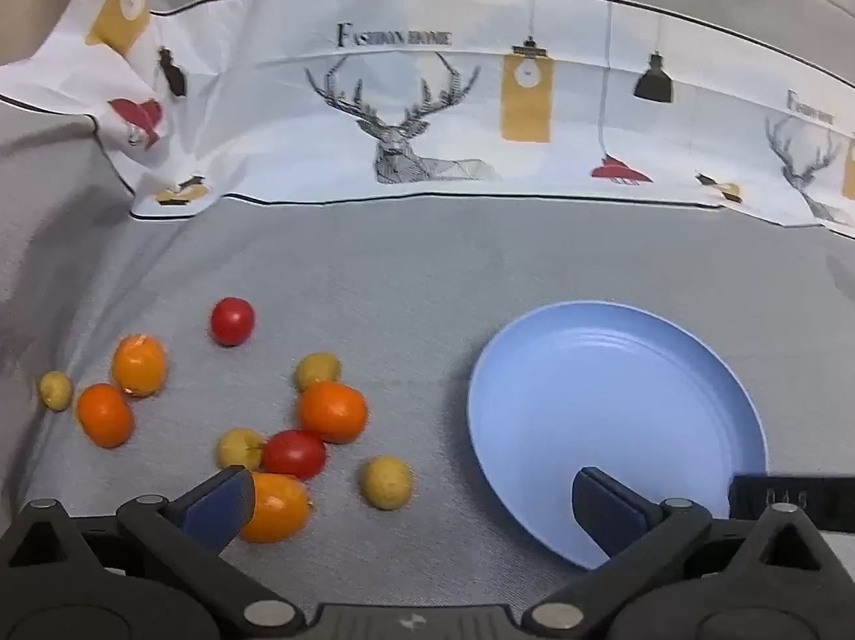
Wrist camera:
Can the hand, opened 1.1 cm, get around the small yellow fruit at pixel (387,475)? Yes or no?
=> no
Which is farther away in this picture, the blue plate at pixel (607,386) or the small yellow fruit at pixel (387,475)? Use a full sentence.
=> Measured from the camera, the farther of the blue plate at pixel (607,386) and the small yellow fruit at pixel (387,475) is the blue plate.
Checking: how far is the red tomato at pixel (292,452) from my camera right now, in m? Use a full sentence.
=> In this image, the depth of the red tomato at pixel (292,452) is roughly 0.250 m.
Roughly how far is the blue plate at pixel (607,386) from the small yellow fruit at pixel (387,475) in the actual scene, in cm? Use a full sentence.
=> The blue plate at pixel (607,386) and the small yellow fruit at pixel (387,475) sit about 16.2 cm from each other.
